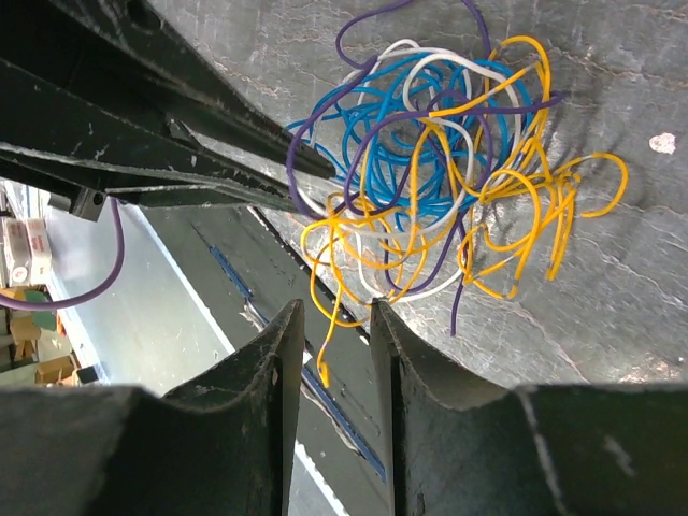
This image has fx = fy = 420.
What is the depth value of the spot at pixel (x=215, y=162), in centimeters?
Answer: 13.6 cm
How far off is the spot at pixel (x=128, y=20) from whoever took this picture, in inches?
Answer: 4.5 in
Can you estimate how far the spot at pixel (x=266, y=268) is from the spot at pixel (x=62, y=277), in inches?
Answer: 24.3 in
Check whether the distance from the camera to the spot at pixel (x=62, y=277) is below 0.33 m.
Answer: nope
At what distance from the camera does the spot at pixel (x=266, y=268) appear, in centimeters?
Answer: 29.2 cm
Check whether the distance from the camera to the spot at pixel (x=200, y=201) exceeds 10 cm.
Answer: yep
